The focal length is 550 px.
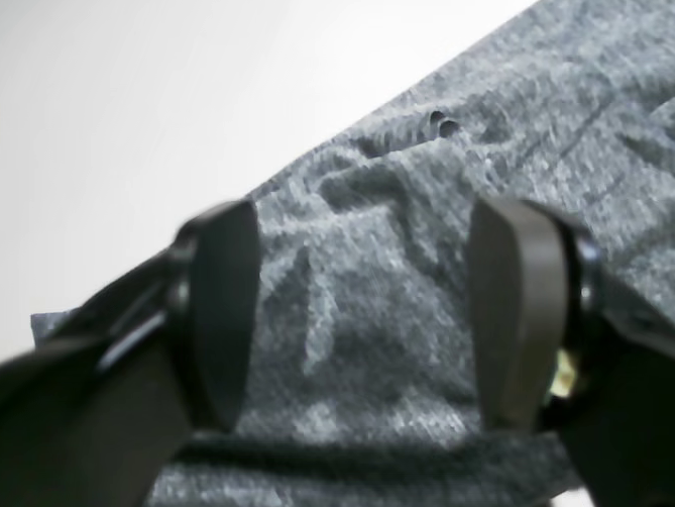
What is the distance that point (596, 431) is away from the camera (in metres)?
0.081

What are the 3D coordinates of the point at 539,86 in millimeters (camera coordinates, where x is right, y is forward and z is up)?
(79, 211, 65)

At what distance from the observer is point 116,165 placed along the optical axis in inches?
11.87

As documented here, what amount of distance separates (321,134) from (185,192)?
75mm

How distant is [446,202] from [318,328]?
69 millimetres

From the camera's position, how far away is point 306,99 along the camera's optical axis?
0.274 metres

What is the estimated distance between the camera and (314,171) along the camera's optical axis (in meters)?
0.244

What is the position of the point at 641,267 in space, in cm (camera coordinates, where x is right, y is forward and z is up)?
(11.5, 19.8, -0.5)

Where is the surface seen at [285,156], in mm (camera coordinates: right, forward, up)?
(-24, 270, 47)

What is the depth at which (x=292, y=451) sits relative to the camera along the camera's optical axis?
0.683 feet

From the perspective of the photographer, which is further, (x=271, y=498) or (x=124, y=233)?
(x=124, y=233)

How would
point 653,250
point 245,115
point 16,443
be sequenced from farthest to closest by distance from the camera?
point 245,115, point 653,250, point 16,443

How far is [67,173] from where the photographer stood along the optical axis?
31.2 centimetres

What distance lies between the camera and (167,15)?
31.8 centimetres

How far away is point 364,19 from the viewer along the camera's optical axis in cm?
27.6

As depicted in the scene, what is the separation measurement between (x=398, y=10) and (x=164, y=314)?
0.760ft

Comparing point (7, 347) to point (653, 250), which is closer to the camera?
point (653, 250)

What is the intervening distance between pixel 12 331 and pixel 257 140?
16.0 centimetres

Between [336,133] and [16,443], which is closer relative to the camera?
[16,443]

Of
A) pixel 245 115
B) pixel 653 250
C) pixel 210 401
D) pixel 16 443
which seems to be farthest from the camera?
pixel 245 115

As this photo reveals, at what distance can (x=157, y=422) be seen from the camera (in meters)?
0.085

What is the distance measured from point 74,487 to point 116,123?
275mm
